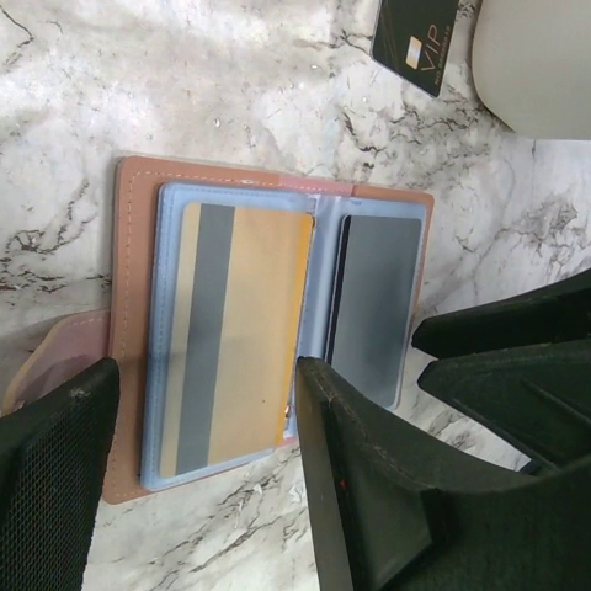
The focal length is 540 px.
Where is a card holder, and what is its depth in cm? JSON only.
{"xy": [267, 283], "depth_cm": 17.8}
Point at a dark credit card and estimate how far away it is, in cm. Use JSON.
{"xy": [402, 40], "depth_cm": 21.1}
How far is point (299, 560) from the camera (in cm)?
24.6
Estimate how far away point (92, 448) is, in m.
0.119
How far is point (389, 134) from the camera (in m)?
0.220
